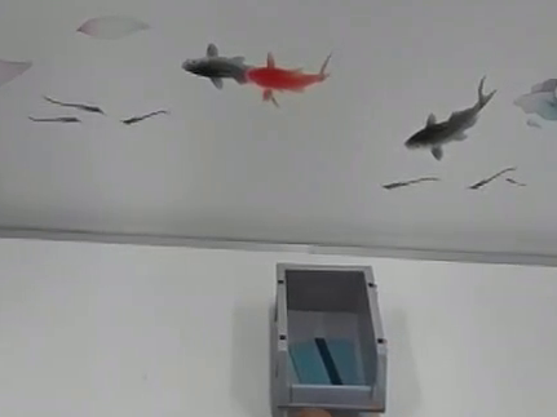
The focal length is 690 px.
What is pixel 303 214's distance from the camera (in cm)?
104.2

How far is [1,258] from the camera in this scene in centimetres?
99.1

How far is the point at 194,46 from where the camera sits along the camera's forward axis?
2.852ft

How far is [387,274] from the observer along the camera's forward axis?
100.9 cm

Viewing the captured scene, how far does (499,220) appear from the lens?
1.03 m

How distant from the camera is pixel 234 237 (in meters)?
1.08

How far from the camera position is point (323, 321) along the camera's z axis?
913mm

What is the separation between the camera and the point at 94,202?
1.04 m

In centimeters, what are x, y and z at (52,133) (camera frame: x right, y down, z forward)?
(-32.1, -10.7, 96.2)

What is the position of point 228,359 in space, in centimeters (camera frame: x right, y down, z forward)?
(-6.2, 18.9, 85.9)

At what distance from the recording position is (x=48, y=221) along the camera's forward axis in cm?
106.6
